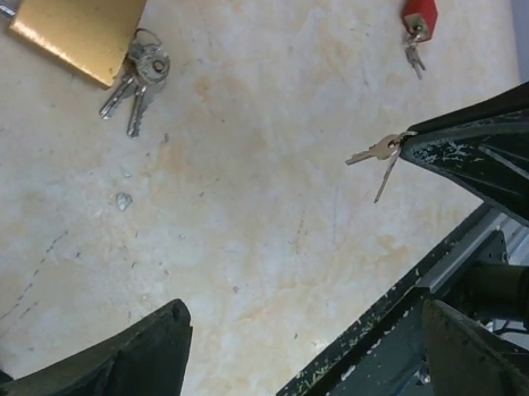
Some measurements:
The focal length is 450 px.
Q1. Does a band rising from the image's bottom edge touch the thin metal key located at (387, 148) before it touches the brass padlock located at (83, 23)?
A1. yes

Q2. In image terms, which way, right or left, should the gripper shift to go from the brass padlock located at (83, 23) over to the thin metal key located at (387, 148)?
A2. right

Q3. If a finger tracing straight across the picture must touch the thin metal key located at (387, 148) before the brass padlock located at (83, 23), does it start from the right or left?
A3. right

